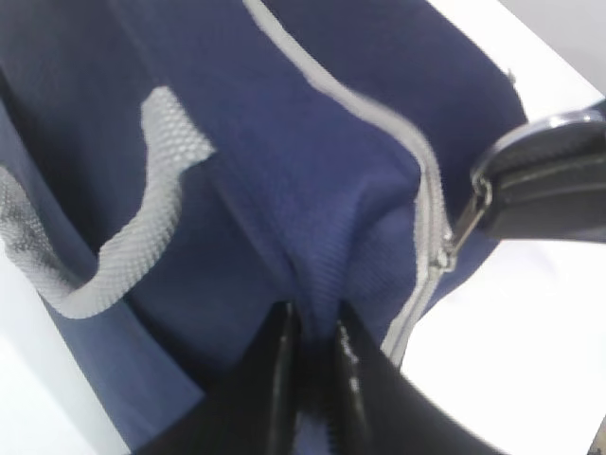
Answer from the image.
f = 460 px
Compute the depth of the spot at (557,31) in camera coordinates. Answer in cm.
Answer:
74.5
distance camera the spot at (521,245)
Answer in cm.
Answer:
45.2
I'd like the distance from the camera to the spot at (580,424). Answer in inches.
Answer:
14.5
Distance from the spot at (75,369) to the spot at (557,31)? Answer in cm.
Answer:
80.8
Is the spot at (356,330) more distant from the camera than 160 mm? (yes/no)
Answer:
No.
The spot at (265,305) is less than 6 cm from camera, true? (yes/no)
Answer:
No.
